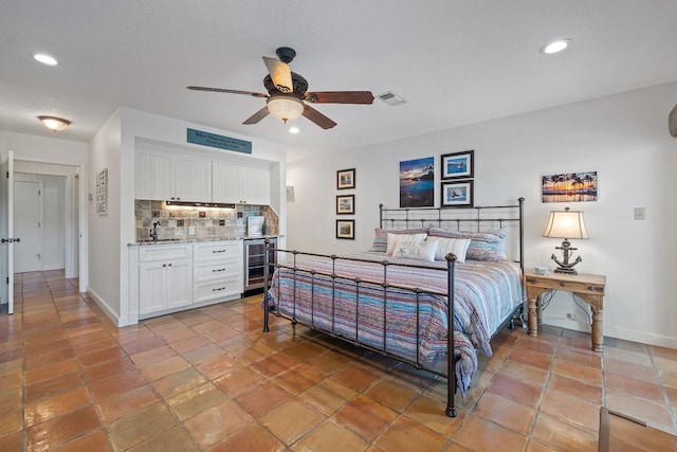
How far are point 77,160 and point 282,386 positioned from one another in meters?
5.39

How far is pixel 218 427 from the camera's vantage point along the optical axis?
1.82m

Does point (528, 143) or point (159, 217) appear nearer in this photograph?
point (528, 143)

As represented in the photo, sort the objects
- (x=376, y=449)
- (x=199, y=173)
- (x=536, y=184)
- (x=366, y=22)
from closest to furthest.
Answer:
(x=376, y=449)
(x=366, y=22)
(x=536, y=184)
(x=199, y=173)

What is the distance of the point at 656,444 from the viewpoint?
1.60 meters

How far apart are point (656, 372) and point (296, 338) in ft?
10.3

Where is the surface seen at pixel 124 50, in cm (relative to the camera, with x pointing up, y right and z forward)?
(135, -165, 231)

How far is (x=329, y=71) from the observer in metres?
2.61

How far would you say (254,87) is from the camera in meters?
2.90

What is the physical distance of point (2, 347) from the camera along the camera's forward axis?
292 cm

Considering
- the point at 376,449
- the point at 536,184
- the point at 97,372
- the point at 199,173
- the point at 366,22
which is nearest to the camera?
the point at 376,449

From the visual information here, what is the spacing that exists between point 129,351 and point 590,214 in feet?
16.2

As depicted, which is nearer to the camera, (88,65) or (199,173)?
(88,65)

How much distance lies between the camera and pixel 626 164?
121 inches

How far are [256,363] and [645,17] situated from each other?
3.77 m

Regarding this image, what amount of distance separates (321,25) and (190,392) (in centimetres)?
274

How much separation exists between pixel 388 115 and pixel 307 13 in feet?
6.75

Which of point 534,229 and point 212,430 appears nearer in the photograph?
point 212,430

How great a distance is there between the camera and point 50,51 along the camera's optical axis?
2.32m

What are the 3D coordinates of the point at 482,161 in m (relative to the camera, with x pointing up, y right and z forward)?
(0.86, 1.93, 4.00)

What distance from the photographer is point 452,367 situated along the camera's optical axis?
1.94 m

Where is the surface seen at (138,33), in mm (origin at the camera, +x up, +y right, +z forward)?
(1345, -1401, 2092)

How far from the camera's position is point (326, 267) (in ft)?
10.1
